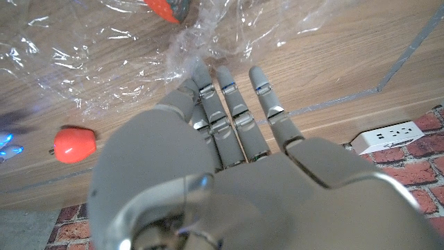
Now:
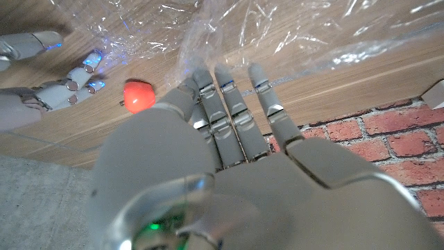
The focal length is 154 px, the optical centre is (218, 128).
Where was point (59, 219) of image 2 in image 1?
out of view
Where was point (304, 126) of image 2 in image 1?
hidden
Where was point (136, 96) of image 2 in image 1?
[70, 144]
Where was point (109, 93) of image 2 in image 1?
[40, 137]
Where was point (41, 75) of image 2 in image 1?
out of view
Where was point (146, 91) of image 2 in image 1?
[84, 139]
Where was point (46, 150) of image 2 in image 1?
out of view
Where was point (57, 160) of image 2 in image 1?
out of view
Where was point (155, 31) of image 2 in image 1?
[93, 87]
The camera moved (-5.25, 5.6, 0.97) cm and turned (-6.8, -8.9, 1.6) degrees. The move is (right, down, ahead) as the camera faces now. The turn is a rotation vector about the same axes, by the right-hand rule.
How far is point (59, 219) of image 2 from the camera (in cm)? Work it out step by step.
Match in image 1: out of view, so can't triangulate
Depth ≈ 64.9 cm
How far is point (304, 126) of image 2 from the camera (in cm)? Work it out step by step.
Match in image 1: hidden, so can't triangulate
Depth ≈ 54.3 cm
